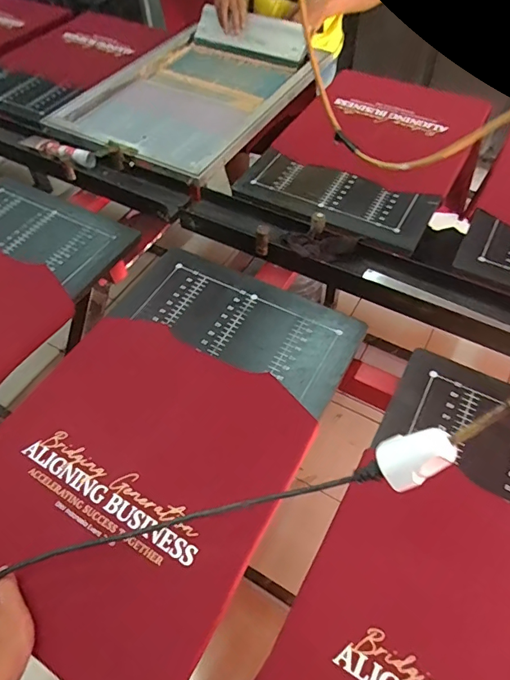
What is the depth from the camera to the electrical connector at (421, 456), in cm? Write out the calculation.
Edges: (380, 472), (450, 437)
Actual size across the line of sight ~ 7.3 cm
Size in the image = sqrt((450 - 380)**2 + (472 - 437)**2) = 78 px
Focal length ~ 450 px
Depth = focal length * actual size / size in the image = 450 * 7.3 / 78 = 42.1 cm
